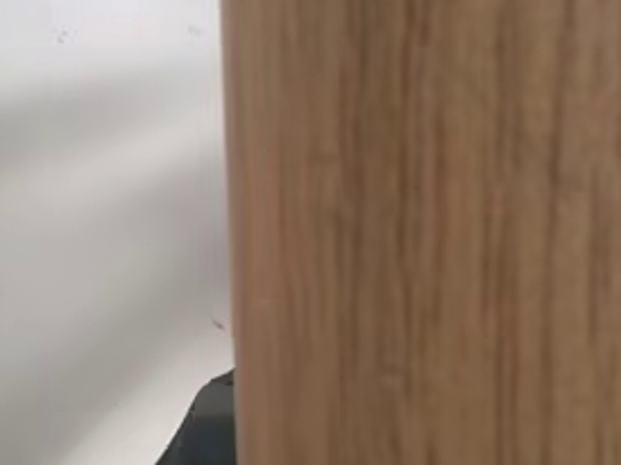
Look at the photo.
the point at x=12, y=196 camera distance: 282 millimetres
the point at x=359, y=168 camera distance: 58 millimetres
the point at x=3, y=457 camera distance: 222 millimetres
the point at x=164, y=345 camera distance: 295 millimetres
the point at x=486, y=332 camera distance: 56 millimetres
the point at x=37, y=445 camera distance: 232 millimetres
